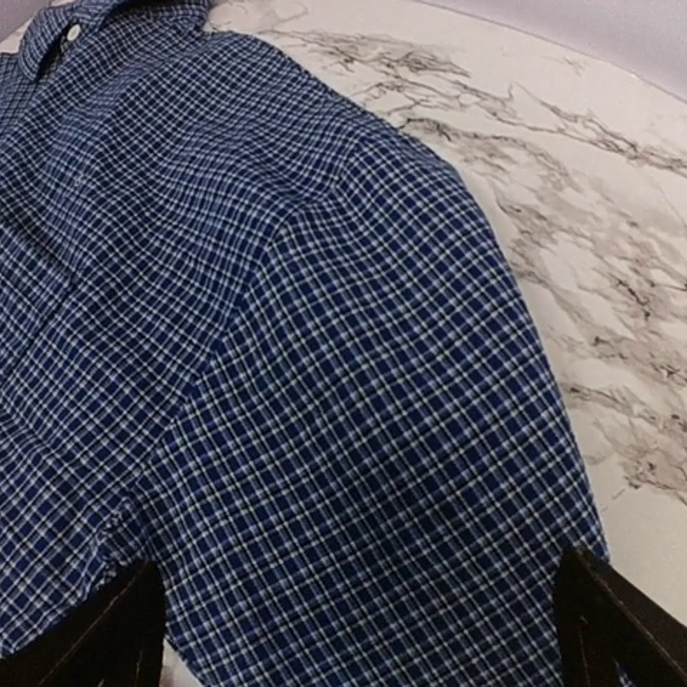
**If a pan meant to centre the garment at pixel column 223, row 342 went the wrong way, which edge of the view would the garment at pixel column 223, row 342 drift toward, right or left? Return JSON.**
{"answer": "left"}

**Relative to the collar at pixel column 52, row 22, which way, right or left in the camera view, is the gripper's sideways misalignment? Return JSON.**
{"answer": "right"}

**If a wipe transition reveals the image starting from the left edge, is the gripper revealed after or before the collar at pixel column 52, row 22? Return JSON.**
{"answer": "after"}

